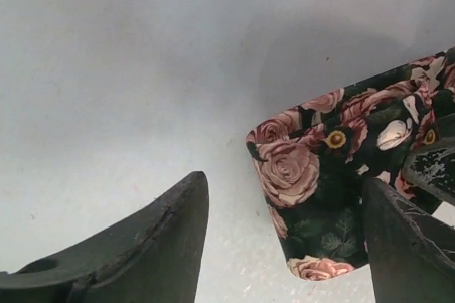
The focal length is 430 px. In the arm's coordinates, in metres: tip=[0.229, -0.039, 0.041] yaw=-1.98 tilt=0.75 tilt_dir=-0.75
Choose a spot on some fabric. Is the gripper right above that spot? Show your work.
Fabric: at (340, 140)
Going straight down, the gripper lands at: (281, 188)
Gap right in the picture ≈ 0.021 m
Gap up in the picture ≈ 0.015 m
Picture right, in the arm's axes = (cos(yaw), sin(yaw)) = (cos(-1.98), sin(-1.98)) = (-0.398, -0.917)
Picture up, in the arm's axes = (-sin(yaw), cos(yaw)) = (0.917, -0.398)
Move = gap right × picture right + gap up × picture up = 0.021 × (-0.398, -0.917) + 0.015 × (0.917, -0.398) = (0.005, -0.025) m
Goal = tip + move = (0.229, -0.039) + (0.005, -0.025) = (0.234, -0.064) m
Length of the move = √(0.005² + (-0.025)²) = 0.025 m
Lined up (within 0.02 m)? 0.025 ≥ 0.02, so no
